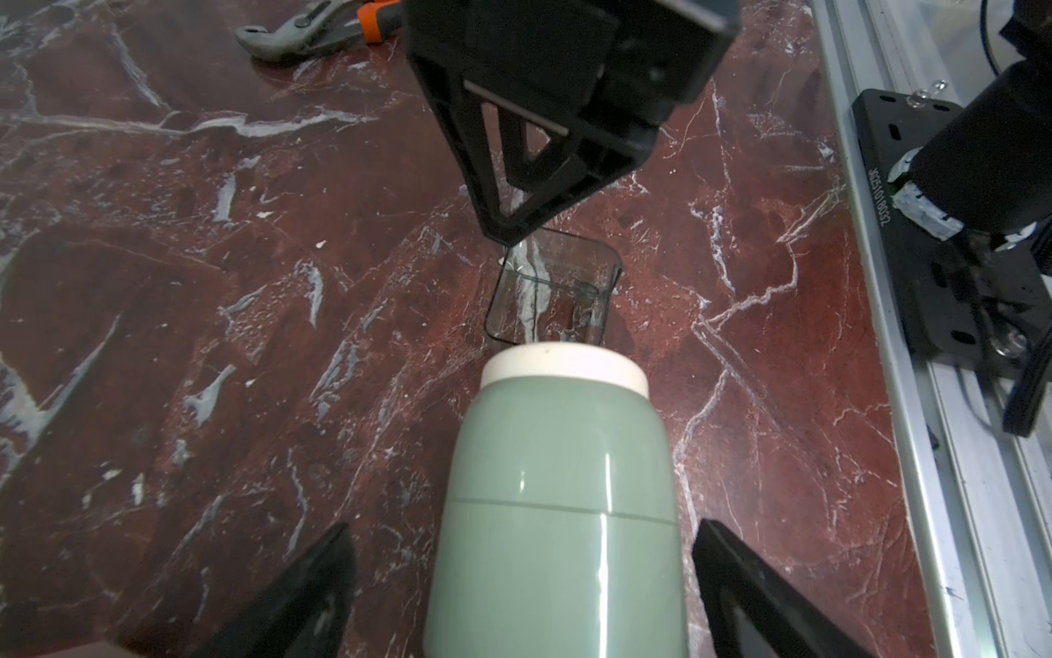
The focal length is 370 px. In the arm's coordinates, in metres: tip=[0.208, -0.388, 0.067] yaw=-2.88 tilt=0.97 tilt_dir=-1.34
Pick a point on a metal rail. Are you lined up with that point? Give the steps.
Metal rail: pixel (901, 384)
Spot straight below the gripper: (525, 534)
Error right in the picture ≈ 0.186 m
Error up in the picture ≈ 0.062 m
Picture right, in the arm's axes = (cos(yaw), sin(yaw)) = (cos(-2.88), sin(-2.88)) = (-0.966, -0.259)
Picture up, in the arm's axes = (-sin(yaw), cos(yaw)) = (0.259, -0.966)
Move = error right × picture right + error up × picture up = 0.186 × (-0.966, -0.259) + 0.062 × (0.259, -0.966) = (-0.164, -0.108) m
New position = tip + move = (0.208, -0.388) + (-0.164, -0.108) = (0.044, -0.496) m
Length of the move = √((-0.164)² + (-0.108)²) = 0.196 m
Lined up (within 0.02 m)? 0.196 ≥ 0.02, so no
